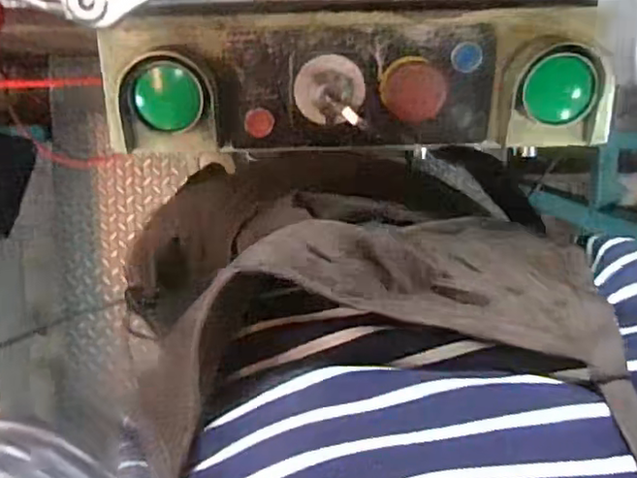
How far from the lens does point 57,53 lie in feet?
4.21

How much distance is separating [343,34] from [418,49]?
0.243 feet

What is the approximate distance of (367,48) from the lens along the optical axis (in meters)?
0.60

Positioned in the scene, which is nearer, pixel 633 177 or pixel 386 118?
pixel 386 118

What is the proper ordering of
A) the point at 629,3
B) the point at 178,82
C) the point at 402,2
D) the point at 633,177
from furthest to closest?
the point at 633,177 > the point at 178,82 > the point at 402,2 > the point at 629,3

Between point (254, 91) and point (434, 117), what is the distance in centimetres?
18.0

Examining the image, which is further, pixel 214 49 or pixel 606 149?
pixel 606 149

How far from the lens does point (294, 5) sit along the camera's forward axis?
0.57 m

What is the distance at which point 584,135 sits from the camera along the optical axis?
643 millimetres

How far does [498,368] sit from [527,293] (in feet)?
0.12

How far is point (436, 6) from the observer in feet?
1.93

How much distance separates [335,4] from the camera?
579 mm

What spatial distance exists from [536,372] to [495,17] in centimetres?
43.4

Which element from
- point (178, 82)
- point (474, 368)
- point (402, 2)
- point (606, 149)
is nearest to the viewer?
point (474, 368)

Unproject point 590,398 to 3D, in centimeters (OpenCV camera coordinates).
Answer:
(9.9, 5.7, 24.0)

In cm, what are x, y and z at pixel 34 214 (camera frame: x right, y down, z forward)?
(-61.7, -5.4, 135.1)

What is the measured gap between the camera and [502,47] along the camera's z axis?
1.970 feet

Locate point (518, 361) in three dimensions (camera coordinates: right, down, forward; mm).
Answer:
(78, 47, 257)

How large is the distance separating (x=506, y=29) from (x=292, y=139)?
0.23 m

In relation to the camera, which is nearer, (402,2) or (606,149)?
(402,2)

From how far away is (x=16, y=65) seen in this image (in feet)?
4.07

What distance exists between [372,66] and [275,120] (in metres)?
0.11
